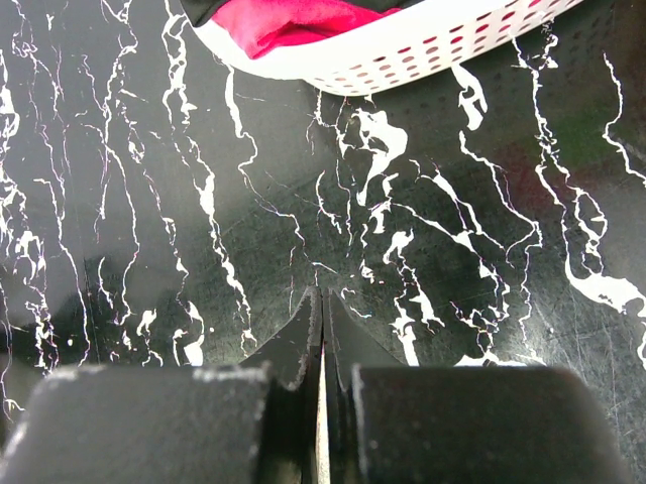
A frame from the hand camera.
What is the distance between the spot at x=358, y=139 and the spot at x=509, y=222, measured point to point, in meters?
Roughly 0.098 m.
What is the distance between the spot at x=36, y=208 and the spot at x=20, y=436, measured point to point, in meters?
Roughly 0.383 m.
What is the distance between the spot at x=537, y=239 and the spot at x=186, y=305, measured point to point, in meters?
Roughly 0.223 m.
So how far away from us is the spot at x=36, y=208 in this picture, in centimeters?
Roughly 33.7 cm.
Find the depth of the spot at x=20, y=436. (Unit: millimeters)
Roughly 31 mm.
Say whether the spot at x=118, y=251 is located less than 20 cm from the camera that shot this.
No.
